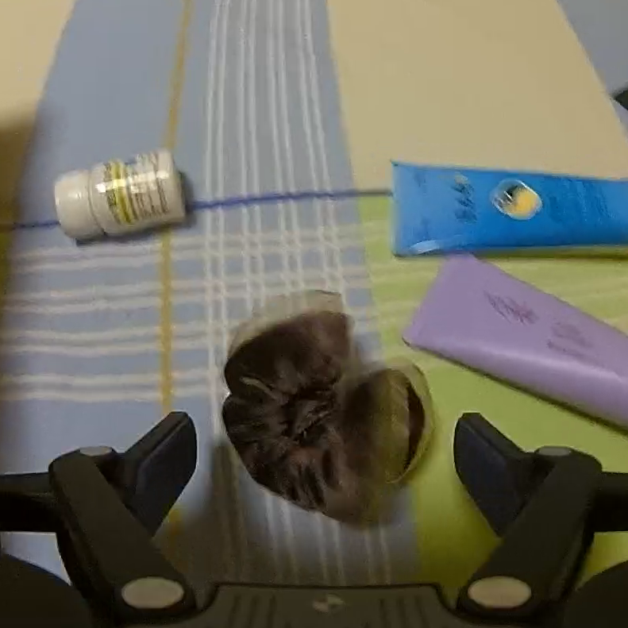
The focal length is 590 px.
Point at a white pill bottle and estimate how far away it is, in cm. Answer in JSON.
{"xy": [119, 190], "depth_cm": 20.3}
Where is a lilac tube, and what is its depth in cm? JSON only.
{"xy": [560, 359], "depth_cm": 18.7}
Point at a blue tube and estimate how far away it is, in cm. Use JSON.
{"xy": [546, 208], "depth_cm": 22.2}
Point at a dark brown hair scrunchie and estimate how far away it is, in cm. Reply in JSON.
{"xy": [321, 412], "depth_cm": 13.9}
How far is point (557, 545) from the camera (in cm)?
6.8
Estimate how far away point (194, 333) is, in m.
0.204
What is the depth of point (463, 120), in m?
0.262
